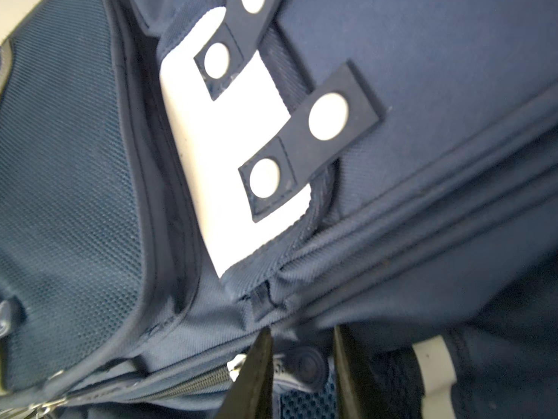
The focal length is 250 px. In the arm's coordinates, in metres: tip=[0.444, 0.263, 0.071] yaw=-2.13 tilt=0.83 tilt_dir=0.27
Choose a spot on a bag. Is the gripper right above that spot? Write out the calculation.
Bag: pixel (389, 130)
Spot straight below the gripper: (310, 335)
Error right in the picture ~ 0.034 m
Error up in the picture ~ 0.066 m
Picture right, in the arm's axes = (cos(yaw), sin(yaw)) = (cos(-2.13), sin(-2.13)) = (-0.531, -0.848)
Picture up, in the arm's axes = (-sin(yaw), cos(yaw)) = (0.848, -0.531)
Move = error right * picture right + error up * picture up = 0.034 * (-0.531, -0.848) + 0.066 * (0.848, -0.531) = (0.038, -0.064) m
New position = tip + move = (0.444, 0.263) + (0.038, -0.064) = (0.482, 0.199) m
Distance to move = sqrt(0.038**2 + (-0.064)**2) = 0.074 m
Lined up (within 0.02 m)? 0.074 >= 0.02, so no
